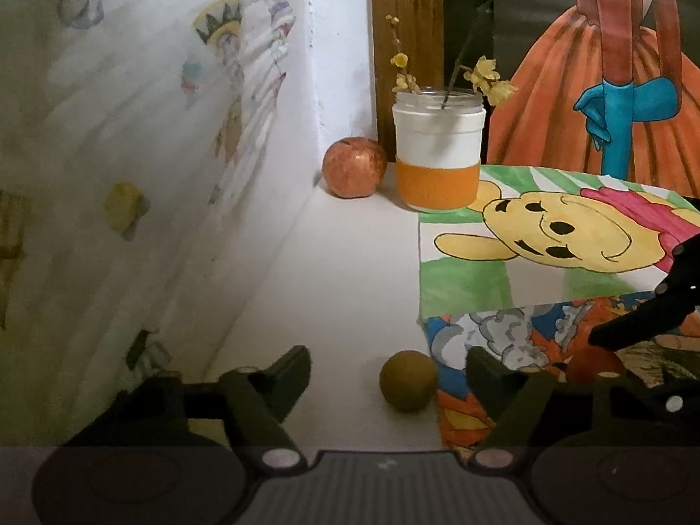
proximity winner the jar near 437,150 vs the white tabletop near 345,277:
the white tabletop
